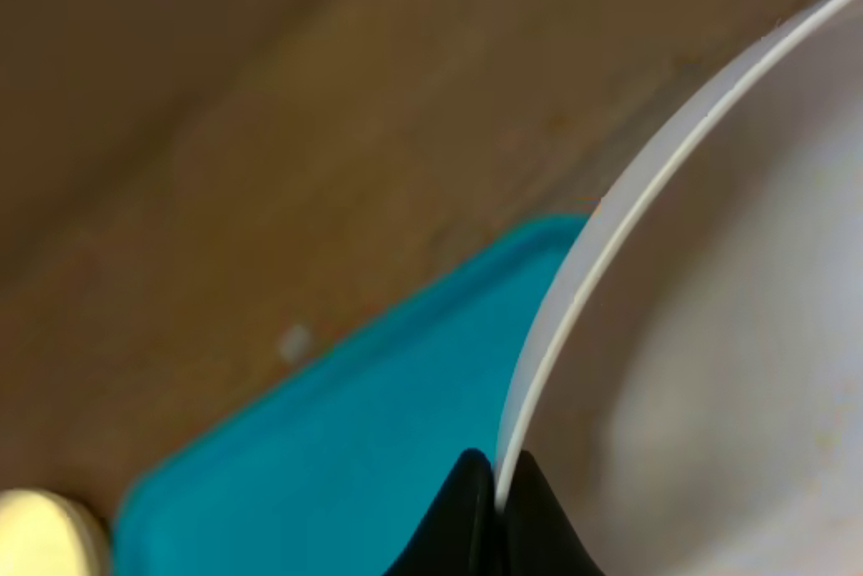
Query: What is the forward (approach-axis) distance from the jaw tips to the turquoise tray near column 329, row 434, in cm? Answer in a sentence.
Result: The approach-axis offset between the TCP and the turquoise tray near column 329, row 434 is 19.7 centimeters.
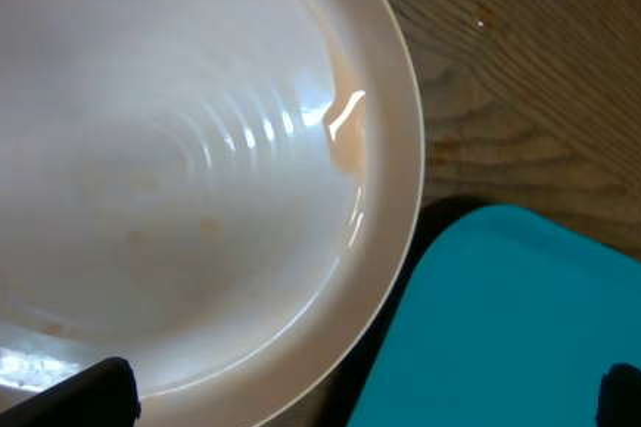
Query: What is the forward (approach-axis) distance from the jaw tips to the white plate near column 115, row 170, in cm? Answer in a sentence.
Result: The approach-axis offset between the TCP and the white plate near column 115, row 170 is 7.6 centimeters.
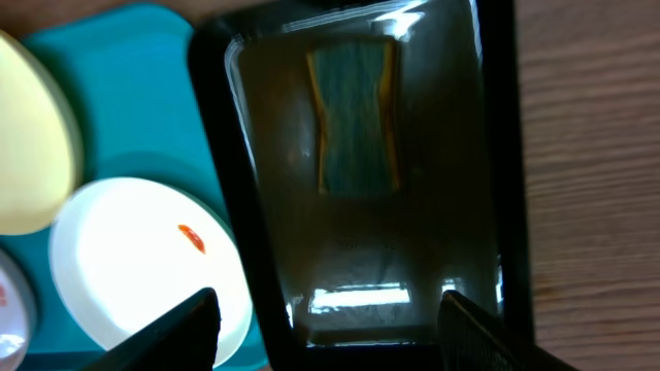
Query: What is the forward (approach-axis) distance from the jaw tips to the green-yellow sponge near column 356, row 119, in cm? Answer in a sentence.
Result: The approach-axis offset between the TCP and the green-yellow sponge near column 356, row 119 is 15.9 centimeters.
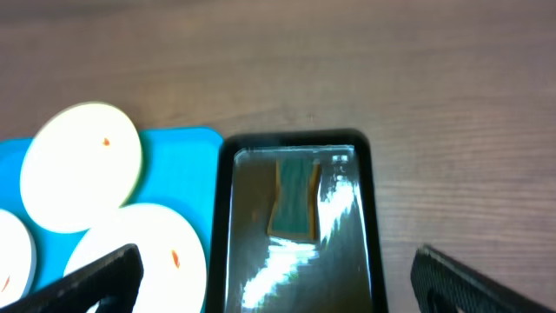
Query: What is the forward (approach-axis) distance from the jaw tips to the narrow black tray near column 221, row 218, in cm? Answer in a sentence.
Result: The approach-axis offset between the TCP and the narrow black tray near column 221, row 218 is 22.4 centimeters.
